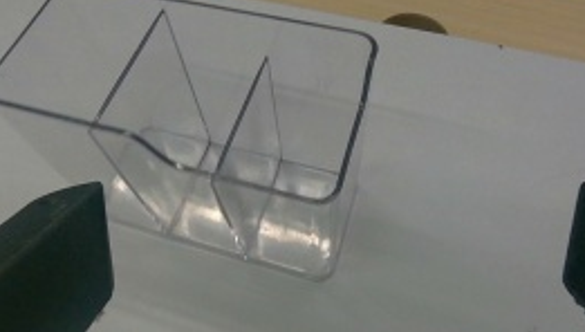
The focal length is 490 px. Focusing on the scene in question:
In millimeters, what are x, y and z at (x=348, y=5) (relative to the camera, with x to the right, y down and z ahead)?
(40, -115, 350)

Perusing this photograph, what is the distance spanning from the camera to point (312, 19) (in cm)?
31.9

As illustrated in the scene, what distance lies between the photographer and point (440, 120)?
27.3 centimetres

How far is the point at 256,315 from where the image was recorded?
0.223m

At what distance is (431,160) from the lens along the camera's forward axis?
0.260 meters

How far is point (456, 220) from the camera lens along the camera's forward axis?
9.51 inches

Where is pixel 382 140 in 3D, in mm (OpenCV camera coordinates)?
(49, -14, 268)

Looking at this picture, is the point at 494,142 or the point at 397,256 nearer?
the point at 397,256

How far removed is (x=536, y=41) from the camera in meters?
0.324

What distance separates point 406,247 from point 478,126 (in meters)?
0.085

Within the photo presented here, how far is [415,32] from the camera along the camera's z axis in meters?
0.307

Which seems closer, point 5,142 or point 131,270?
point 131,270

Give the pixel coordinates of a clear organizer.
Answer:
(187, 133)

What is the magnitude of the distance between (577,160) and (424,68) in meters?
0.097

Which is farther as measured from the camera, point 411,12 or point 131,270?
point 411,12

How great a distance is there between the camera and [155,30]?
0.687 ft

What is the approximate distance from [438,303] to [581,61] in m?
0.177
